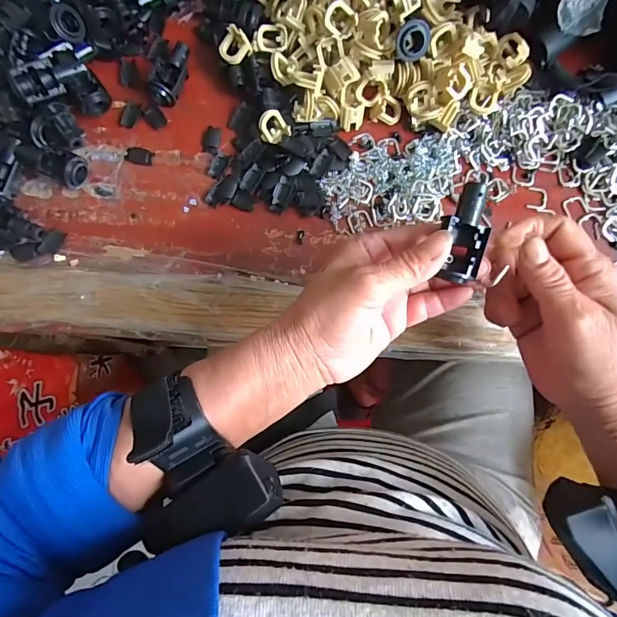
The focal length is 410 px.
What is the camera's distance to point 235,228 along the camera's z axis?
337 millimetres

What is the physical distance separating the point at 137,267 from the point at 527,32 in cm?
36.7

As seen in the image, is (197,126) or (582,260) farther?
(197,126)

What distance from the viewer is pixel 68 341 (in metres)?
0.762

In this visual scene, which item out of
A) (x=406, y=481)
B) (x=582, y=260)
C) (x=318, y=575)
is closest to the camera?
(x=318, y=575)

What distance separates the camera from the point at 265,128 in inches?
13.04

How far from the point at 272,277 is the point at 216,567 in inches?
8.54

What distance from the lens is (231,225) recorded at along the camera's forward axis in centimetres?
33.7

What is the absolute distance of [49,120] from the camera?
0.330 meters

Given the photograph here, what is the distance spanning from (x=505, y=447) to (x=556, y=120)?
301 mm

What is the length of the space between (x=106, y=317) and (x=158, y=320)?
0.133 ft

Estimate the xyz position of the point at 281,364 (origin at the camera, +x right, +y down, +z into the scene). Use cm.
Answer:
(-1.4, 2.9, 21.4)

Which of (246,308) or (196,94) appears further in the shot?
(196,94)

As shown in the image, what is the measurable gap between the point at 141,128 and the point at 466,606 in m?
0.391

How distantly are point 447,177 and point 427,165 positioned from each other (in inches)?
0.78

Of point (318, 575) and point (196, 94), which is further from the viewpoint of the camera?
point (196, 94)

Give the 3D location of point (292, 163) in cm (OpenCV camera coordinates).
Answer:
(-1.3, -12.1, 33.7)

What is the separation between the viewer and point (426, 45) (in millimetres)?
314

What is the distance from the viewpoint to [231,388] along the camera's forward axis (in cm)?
21.0

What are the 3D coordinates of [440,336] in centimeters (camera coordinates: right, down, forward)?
(10.1, 2.2, 31.2)

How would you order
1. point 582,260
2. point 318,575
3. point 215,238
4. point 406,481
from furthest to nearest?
point 215,238 → point 406,481 → point 582,260 → point 318,575

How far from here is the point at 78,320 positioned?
30.8 centimetres

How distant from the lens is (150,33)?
0.363 meters
